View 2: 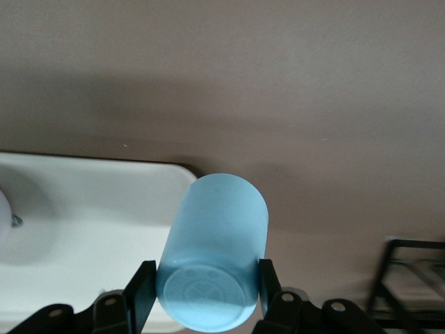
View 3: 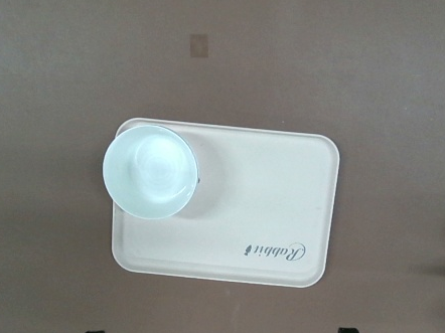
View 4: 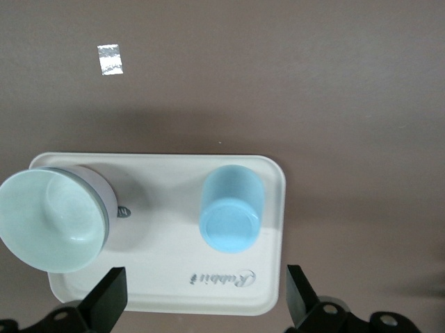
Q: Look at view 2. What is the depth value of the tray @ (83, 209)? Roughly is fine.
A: It's roughly 281 millimetres from the lens.
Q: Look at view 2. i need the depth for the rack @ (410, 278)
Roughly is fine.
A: About 342 millimetres from the camera.
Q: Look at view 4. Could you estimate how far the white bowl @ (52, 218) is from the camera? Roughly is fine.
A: About 313 millimetres from the camera.
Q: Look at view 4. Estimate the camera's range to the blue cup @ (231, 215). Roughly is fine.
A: Approximately 240 millimetres.
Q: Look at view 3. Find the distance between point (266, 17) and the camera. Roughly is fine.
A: Point (266, 17) sits about 514 millimetres away.
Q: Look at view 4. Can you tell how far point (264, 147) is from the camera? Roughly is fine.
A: Looks like 309 millimetres.
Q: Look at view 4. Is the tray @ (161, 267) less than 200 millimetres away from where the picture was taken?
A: no
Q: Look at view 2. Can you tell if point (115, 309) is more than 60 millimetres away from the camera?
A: yes
